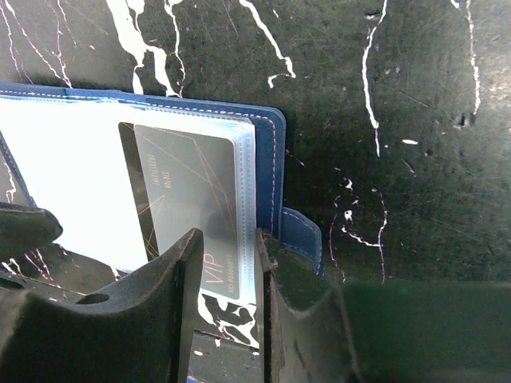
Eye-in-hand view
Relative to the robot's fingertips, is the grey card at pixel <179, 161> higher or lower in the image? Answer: higher
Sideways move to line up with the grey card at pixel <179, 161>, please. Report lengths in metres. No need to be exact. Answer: 0.02 m to the left
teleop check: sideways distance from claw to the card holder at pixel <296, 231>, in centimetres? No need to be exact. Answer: 3 cm to the right
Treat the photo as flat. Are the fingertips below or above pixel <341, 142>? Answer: below
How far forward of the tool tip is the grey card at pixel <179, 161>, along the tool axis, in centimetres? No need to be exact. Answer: 2 cm
